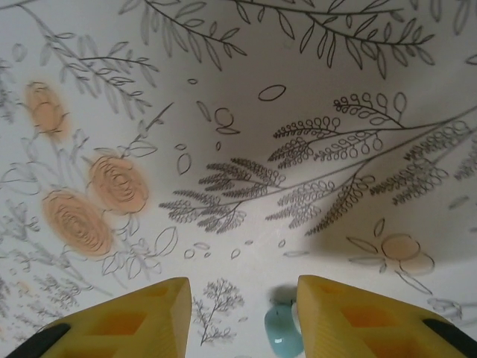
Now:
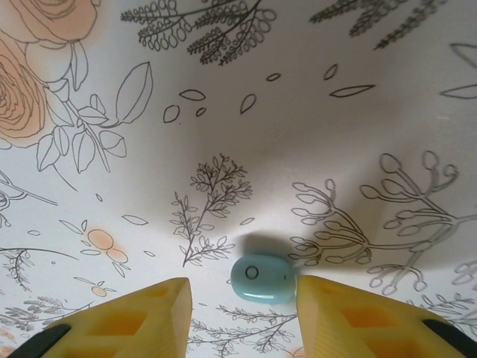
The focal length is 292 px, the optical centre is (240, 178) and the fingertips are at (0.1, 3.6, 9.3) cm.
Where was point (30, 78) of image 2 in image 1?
[104, 226]
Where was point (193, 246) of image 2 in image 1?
[207, 332]
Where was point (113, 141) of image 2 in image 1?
[153, 264]
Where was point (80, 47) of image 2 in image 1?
[135, 216]
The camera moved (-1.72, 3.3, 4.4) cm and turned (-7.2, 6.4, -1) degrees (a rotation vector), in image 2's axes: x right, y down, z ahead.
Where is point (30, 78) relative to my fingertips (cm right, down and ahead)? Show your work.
In image 1: (104, 226)
Lens distortion: small
Corrected for the turn = (104, 226) rotated by (7.2, -6.4, 1) degrees = (63, 188)
Shift in y = 188 − 78 = 110 px
Pixels from centre = 188 − 178 = 10 px
Depth = (focal length × move down − pixels from centre × move ahead) ÷ shift = (292 × 3.3 − 10 × 4.4) ÷ 110 = (963.6 − 44) ÷ 110 = 919.6 ÷ 110 = 8.4 cm
Right of the camera = (x − centre x) × depth ÷ focal length = (30 − 240) × 8.4 ÷ 292 = -6.0 cm
Down from the camera = (y − centre y) × depth ÷ focal length = (78 − 178) × 8.4 ÷ 292 = -2.9 cm
Offset = (right, down, depth) − fingertips = (-6.0, -2.9, 8.4) − (0.1, 3.6, 9.3) = (-6.1, -6.5, -0.9) cm
Between the fingers? no
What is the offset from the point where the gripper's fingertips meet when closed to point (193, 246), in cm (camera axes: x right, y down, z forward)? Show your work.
In image 1: (207, 332)
Lens distortion: small
Corrected for the turn = (207, 332) rotated by (7.2, -6.4, 1) degrees = (174, 289)
Shift in y = 289 − 246 = 43 px
Pixels from centre = 289 − 178 = 111 px
Depth = (focal length × move down − pixels from centre × move ahead) ÷ shift = (292 × 3.3 − 111 × 4.4) ÷ 43 = (963.6 − 488.4) ÷ 43 = 475.2 ÷ 43 = 11.1 cm
Right of the camera = (x − centre x) × depth ÷ focal length = (193 − 240) × 11.1 ÷ 292 = -1.8 cm
Down from the camera = (y − centre y) × depth ÷ focal length = (246 − 178) × 11.1 ÷ 292 = 2.6 cm
Offset = (right, down, depth) − fingertips = (-1.8, 2.6, 11.1) − (0.1, 3.6, 9.3) = (-1.9, -1.0, 1.8) cm
Between the fingers? no
